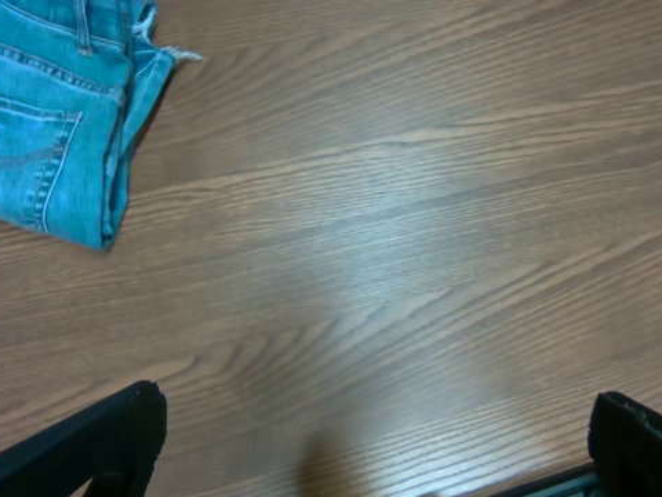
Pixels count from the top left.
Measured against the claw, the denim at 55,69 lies left.
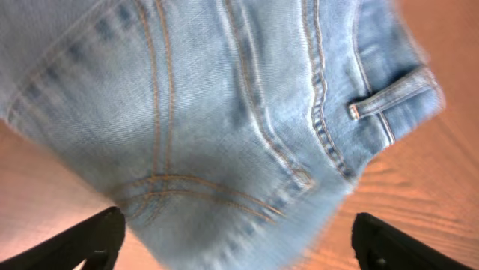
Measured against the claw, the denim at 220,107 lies left.
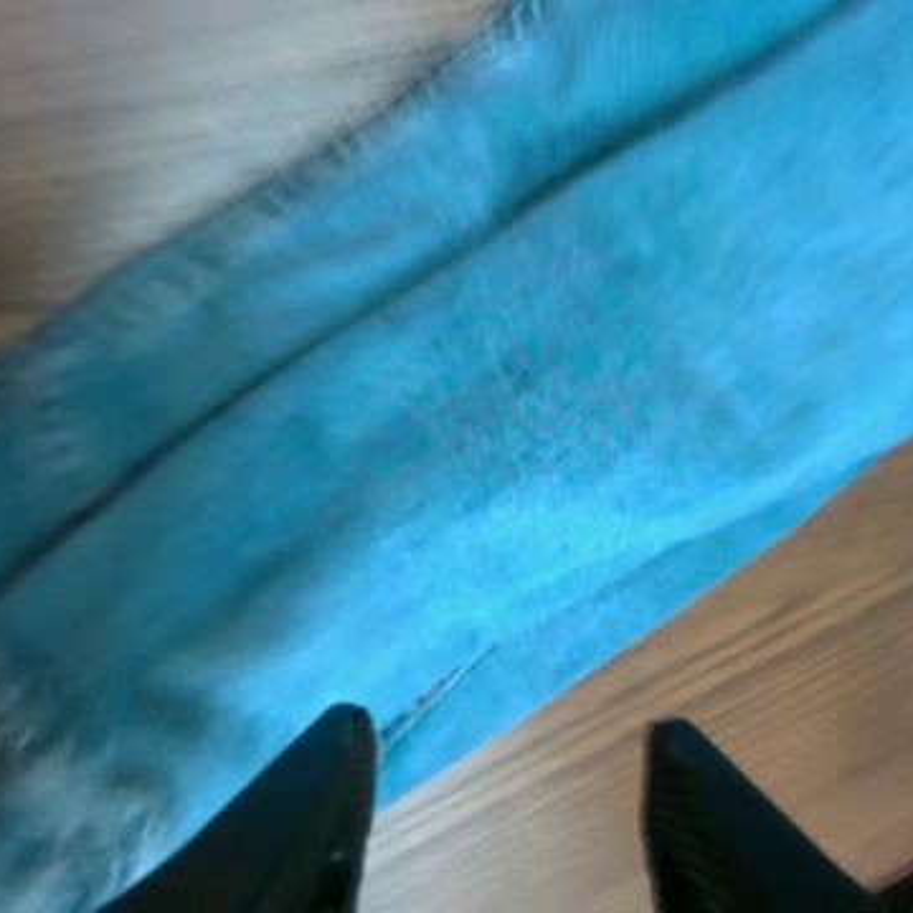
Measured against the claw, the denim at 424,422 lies left.
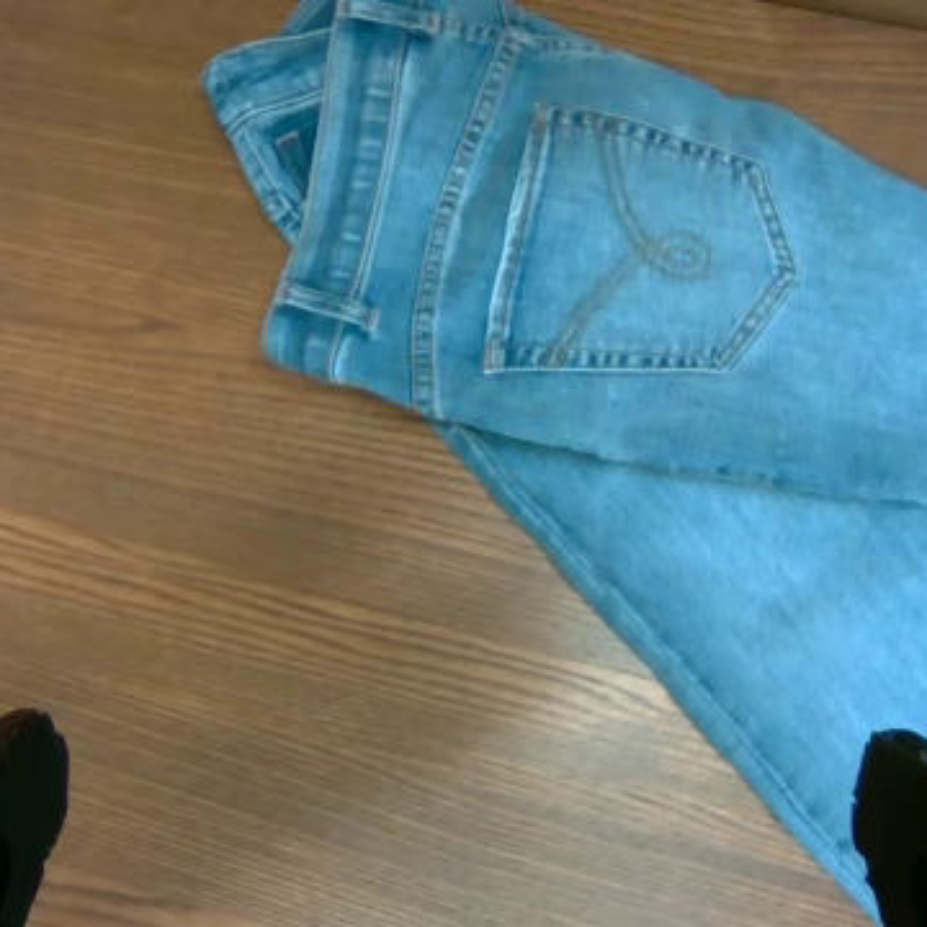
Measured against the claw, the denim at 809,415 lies right.
